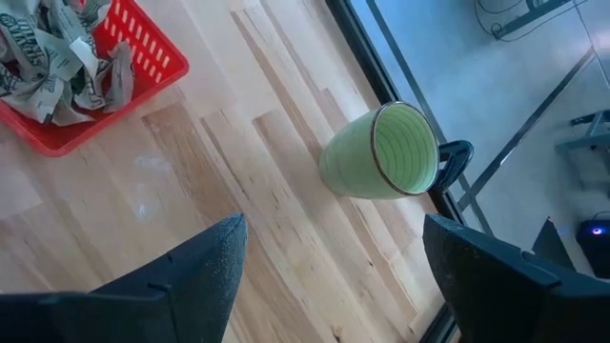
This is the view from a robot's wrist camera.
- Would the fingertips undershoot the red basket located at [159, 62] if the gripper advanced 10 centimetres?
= Yes.
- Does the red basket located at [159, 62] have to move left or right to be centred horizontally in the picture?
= right
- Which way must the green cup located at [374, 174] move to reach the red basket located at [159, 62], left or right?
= left
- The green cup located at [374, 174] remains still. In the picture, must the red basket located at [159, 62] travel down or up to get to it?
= down
